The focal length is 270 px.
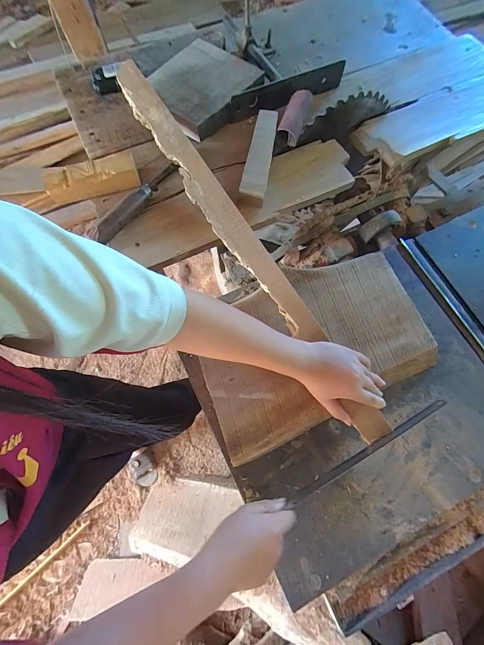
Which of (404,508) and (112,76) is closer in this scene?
(404,508)

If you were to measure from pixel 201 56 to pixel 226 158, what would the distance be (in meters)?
0.222

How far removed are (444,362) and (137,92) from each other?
29.04 inches

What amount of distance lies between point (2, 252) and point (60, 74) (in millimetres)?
719

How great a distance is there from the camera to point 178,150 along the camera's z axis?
18.79 inches

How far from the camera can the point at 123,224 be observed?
1.521ft

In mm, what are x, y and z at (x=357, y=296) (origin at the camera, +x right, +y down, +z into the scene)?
(194, -44, 464)

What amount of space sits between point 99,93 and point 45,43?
2.061m

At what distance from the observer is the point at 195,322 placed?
0.915 ft

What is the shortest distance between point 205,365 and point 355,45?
80.4 cm

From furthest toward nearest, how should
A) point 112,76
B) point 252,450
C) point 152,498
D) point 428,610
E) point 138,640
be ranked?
1. point 152,498
2. point 428,610
3. point 112,76
4. point 252,450
5. point 138,640

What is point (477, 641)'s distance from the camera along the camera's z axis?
74.5cm

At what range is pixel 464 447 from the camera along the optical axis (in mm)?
418

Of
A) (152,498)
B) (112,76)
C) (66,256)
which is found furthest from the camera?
(152,498)

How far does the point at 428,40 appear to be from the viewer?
2.059ft

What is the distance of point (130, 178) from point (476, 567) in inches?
53.43

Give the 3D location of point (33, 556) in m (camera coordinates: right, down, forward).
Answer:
(-0.360, 0.403, 0.472)

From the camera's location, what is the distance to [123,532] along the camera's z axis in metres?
1.021

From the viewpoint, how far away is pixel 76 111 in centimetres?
57.8

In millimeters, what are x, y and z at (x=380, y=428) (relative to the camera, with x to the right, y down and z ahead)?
(196, 150, 387)

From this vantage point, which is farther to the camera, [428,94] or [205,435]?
[205,435]

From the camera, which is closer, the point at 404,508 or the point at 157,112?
the point at 404,508

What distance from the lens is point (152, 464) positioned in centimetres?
106.7
